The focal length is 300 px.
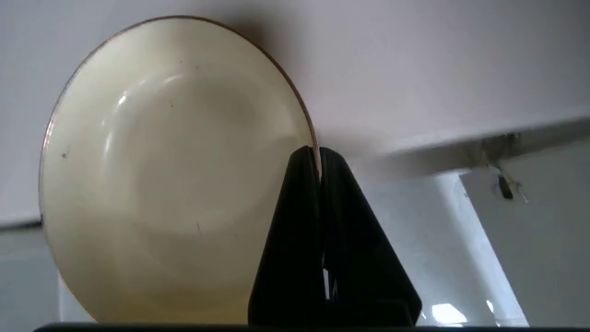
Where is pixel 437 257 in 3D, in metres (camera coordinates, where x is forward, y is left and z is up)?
(0.516, -0.247, -0.159)

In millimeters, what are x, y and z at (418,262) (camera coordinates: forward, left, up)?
(522, -216, -169)

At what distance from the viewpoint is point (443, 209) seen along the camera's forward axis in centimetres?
52.1

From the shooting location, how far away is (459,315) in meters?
0.50

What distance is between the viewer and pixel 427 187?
529 mm

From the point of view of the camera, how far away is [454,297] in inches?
19.87

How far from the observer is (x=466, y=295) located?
50.1cm

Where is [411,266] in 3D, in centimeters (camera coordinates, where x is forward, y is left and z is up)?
(52.5, -20.6, -17.7)

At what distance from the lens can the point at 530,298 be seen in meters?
0.39

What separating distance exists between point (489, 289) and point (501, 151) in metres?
0.30

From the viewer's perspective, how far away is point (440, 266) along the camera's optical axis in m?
0.51

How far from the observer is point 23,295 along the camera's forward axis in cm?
59.8

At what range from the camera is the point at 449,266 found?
1.678ft

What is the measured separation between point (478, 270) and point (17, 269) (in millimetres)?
862

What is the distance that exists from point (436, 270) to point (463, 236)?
0.07 metres
